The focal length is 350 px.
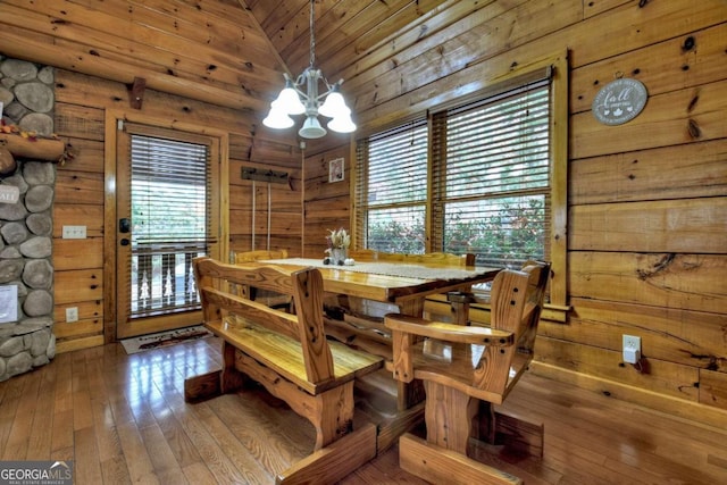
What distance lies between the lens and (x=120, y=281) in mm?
3197

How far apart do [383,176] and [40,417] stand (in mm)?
2944

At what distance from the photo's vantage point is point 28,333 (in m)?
2.48

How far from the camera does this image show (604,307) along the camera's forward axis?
2.09 meters

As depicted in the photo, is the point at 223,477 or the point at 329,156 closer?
the point at 223,477

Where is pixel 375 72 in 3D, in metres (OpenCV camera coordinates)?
(0.12, -1.67, 3.40)

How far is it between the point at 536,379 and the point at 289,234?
304cm

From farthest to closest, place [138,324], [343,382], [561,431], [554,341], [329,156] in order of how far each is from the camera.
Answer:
[329,156] > [138,324] > [554,341] > [561,431] > [343,382]

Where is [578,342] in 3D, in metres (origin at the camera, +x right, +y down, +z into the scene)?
(1.36, 0.63, 2.21)

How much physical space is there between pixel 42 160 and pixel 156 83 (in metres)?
1.16

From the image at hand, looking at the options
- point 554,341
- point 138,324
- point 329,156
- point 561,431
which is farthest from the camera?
point 329,156

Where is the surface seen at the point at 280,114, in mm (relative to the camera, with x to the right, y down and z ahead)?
(-504, -775, 2102)

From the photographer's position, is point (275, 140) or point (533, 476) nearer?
point (533, 476)

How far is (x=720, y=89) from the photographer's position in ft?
5.64

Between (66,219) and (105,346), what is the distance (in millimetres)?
1130

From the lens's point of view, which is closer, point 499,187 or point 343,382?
point 343,382

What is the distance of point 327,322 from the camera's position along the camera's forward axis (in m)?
2.16

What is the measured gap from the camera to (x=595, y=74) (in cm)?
209

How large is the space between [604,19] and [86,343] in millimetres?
4489

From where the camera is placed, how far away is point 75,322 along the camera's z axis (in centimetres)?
297

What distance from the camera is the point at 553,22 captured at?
88.6 inches

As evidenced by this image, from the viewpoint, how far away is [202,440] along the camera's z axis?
1.66 meters

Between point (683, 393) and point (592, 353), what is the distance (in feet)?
1.41
